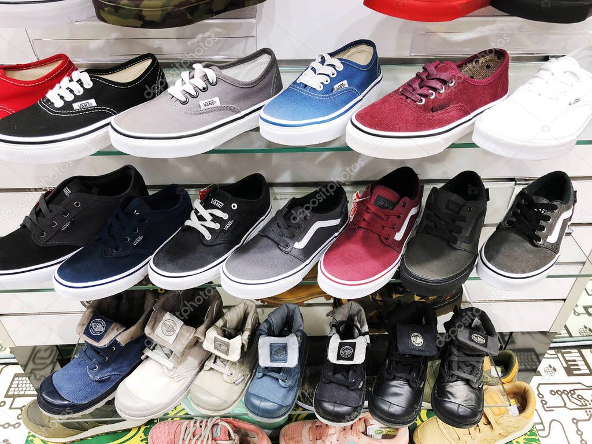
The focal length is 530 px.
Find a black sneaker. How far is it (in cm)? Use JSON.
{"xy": [446, 237], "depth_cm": 75.9}
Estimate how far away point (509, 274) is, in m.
0.74
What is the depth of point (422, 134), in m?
0.67
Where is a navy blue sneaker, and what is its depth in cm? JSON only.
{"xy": [123, 246], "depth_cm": 76.6}
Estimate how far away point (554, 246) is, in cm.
76.9
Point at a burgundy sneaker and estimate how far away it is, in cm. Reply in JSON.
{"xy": [430, 108], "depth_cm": 68.8}
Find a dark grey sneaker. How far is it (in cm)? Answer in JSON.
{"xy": [287, 244], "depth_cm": 77.9}
